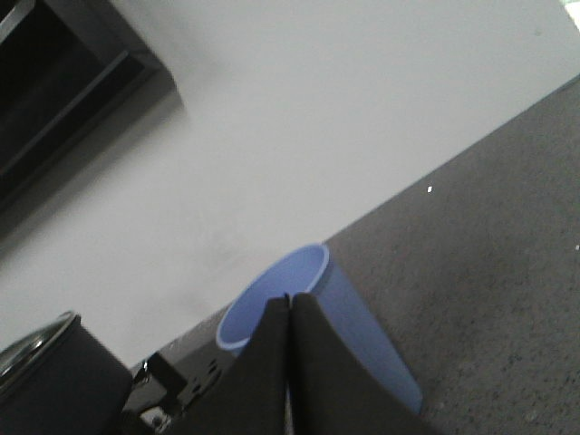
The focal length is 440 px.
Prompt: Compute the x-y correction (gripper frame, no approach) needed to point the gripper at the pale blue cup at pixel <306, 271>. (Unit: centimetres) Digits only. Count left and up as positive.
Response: (-1.0, -6.7)

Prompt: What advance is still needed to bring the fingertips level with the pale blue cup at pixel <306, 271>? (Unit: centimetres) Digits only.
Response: 15.4

